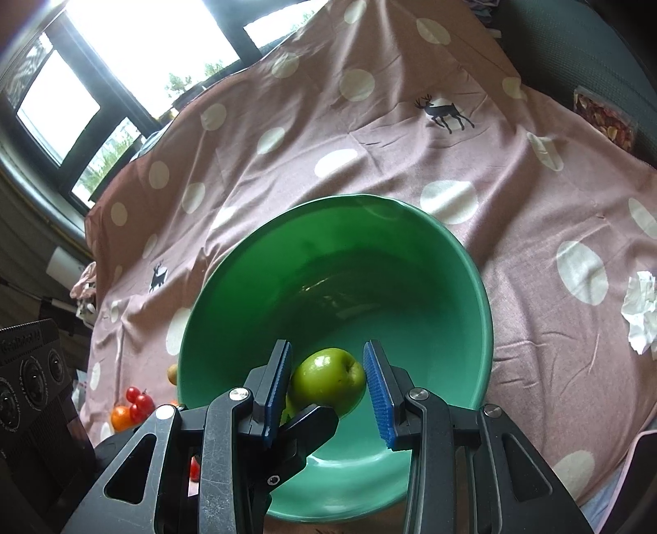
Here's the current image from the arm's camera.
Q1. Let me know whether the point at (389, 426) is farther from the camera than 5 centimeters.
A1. yes

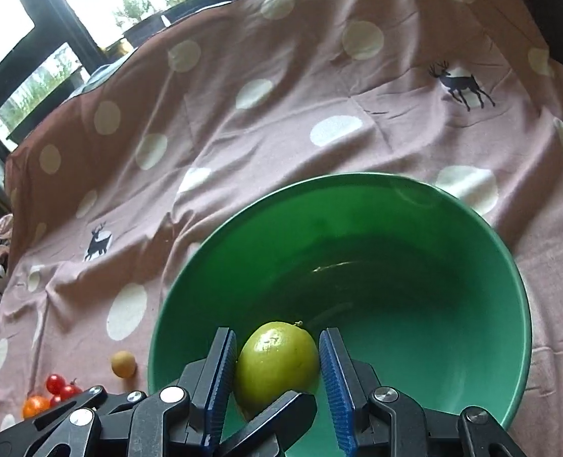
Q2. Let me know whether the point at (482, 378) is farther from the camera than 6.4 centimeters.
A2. yes

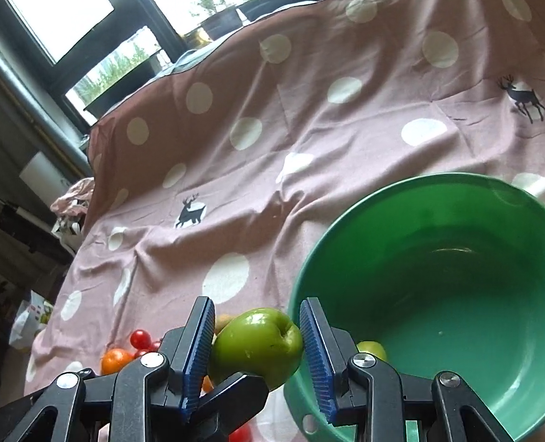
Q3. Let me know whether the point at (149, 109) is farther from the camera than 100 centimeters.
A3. no

